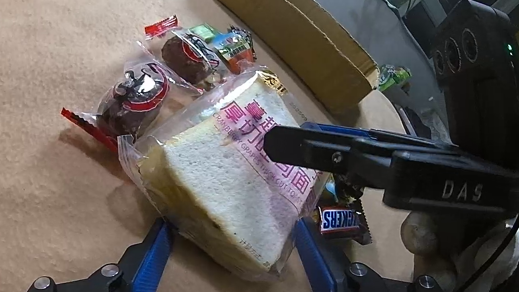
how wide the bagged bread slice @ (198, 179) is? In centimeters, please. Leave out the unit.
5
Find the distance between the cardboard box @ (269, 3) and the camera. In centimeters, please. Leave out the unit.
25
